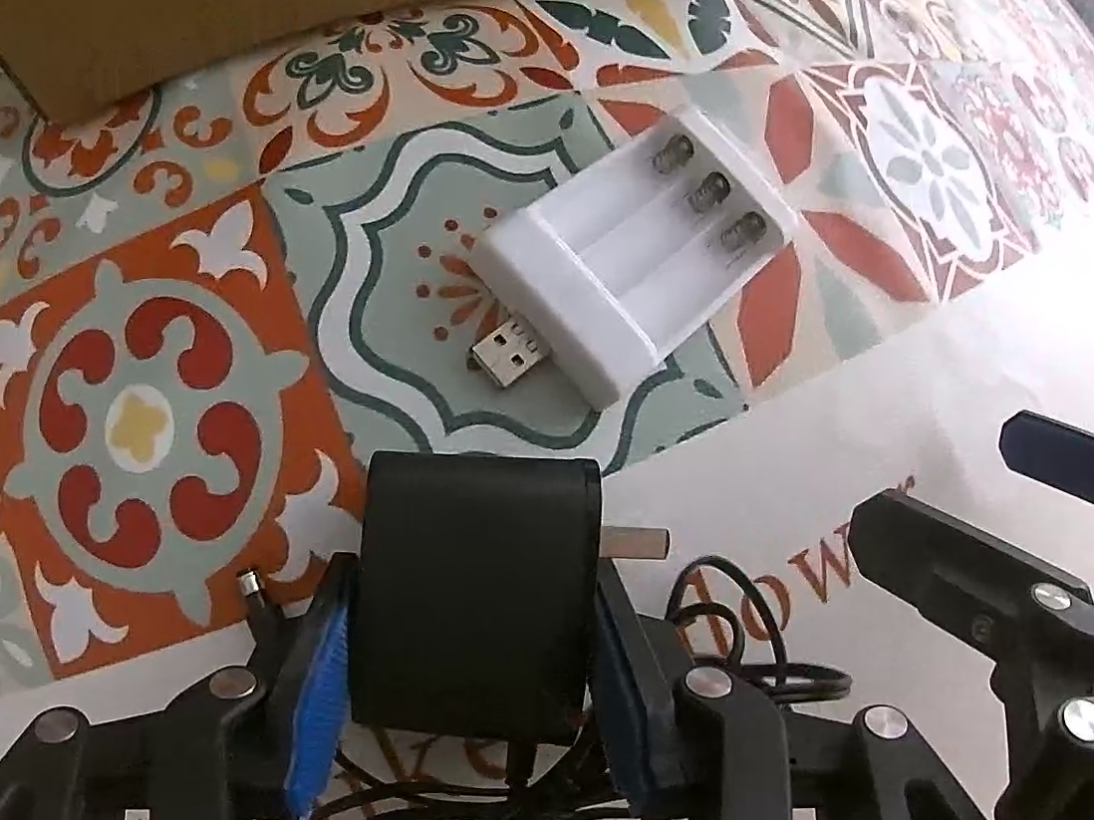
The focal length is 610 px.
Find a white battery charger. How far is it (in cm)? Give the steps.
Position in the image: (633, 252)
Edges: (551, 191), (684, 341)
Size in the image = √((684 - 551)² + (341 - 191)²) = 200 px
True size ≈ 4.7 cm
Depth = focal length × true size / size in the image = 610 × 4.7 / 200 = 14.3 cm
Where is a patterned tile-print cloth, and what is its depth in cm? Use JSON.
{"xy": [18, 379], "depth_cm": 12.8}
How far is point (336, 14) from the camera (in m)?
0.146
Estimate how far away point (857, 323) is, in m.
0.151
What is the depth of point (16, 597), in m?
0.118
